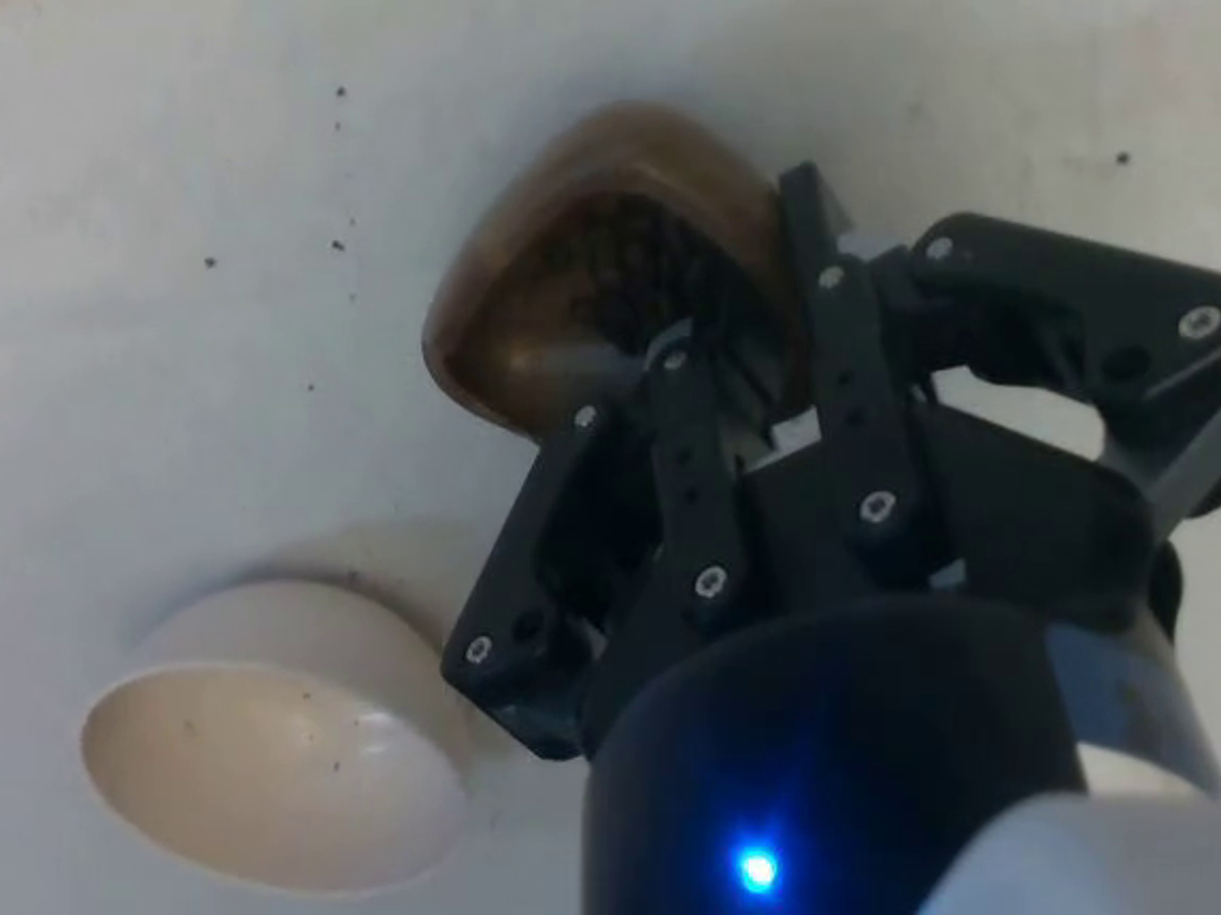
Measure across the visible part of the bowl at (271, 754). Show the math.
Actual span ≈ 10.7 cm
Edge pixels: (101, 695), (466, 768)
Span in pixels = √((466 − 101)² + (768 − 695)²) = 372 px
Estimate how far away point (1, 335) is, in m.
0.359
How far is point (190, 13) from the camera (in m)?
0.290
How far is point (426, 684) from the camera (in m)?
0.379
